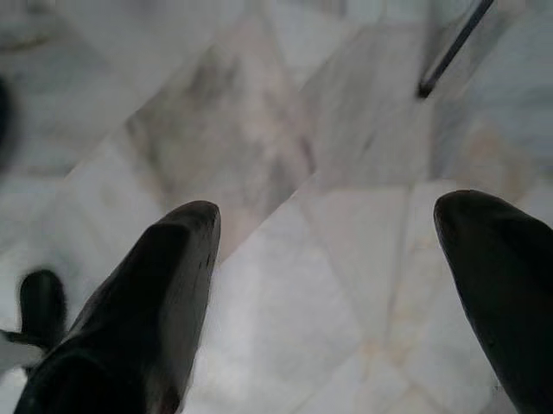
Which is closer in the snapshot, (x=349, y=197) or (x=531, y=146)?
(x=349, y=197)

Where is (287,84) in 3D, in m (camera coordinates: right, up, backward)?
(0.020, 0.223, -0.655)

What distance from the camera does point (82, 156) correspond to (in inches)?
24.32

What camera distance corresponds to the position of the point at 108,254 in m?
0.634

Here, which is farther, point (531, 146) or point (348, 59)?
point (531, 146)

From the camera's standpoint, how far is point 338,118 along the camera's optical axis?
2.206 feet

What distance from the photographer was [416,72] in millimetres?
703

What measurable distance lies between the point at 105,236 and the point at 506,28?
0.989 m

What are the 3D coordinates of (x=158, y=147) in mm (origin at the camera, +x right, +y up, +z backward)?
(-213, 100, -632)

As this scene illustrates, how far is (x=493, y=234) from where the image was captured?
0.075 meters

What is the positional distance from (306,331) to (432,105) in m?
0.536

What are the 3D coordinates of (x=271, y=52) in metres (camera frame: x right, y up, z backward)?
(-0.009, 0.280, -0.646)

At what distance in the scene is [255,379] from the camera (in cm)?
69.3

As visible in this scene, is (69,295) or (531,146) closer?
(69,295)

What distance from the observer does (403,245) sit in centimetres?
71.8

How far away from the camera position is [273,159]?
66.1 cm

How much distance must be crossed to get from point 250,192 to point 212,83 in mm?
212

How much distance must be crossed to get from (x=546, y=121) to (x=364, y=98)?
0.533 meters

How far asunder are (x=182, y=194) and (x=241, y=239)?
0.452ft

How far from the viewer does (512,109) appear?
2.758ft

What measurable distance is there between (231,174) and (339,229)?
0.237 m
